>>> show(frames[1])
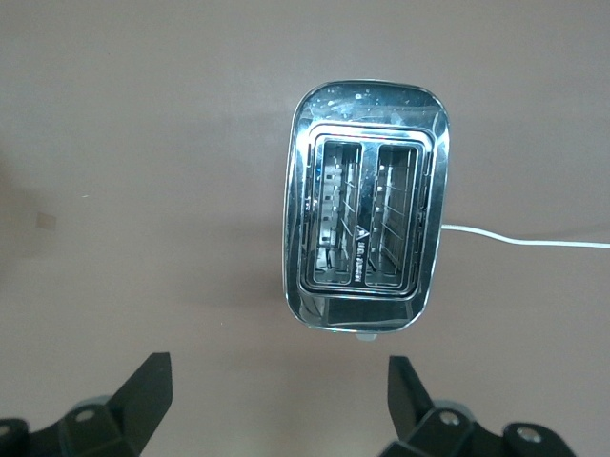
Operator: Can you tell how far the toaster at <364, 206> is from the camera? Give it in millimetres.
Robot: 360 millimeters
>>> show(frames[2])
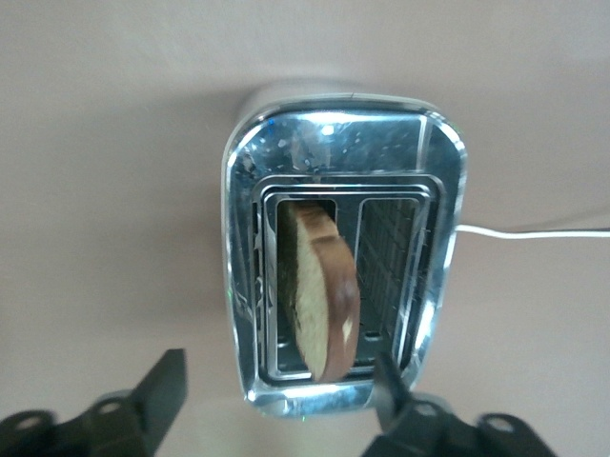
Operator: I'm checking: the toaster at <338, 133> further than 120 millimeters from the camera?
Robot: yes
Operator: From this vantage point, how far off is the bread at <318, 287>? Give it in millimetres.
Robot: 210 millimeters
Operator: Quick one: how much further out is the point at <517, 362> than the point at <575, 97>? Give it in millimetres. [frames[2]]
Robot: 160 millimeters
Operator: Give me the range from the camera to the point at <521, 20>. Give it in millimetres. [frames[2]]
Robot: 368 millimeters
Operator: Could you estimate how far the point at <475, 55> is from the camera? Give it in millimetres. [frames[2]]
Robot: 376 millimeters
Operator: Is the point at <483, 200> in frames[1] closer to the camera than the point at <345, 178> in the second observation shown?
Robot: no
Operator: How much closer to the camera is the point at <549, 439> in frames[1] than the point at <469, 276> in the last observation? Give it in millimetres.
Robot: 396 millimeters
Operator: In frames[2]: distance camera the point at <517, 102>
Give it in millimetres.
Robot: 402 millimeters
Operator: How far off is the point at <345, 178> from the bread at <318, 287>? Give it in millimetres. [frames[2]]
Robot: 65 millimeters
